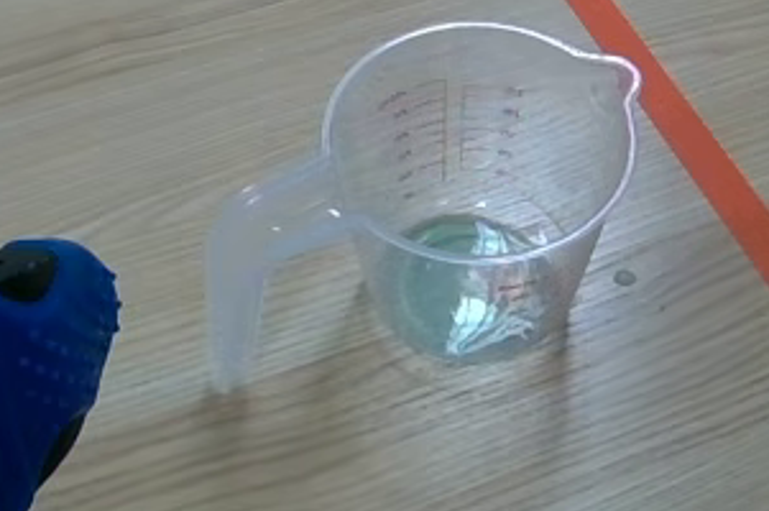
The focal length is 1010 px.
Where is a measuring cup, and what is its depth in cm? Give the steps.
Pixel: (473, 157)
Edges: (404, 37), (442, 359)
Span in the image = sqrt((442 - 404)^2 + (359 - 37)^2) = 324 px
True span: about 11.0 cm
Distance from the camera = focal length * true span / span in the image = 1010 * 11.0 / 324 = 34.3 cm
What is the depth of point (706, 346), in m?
0.36
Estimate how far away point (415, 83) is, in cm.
33.4
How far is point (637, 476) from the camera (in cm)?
33.1
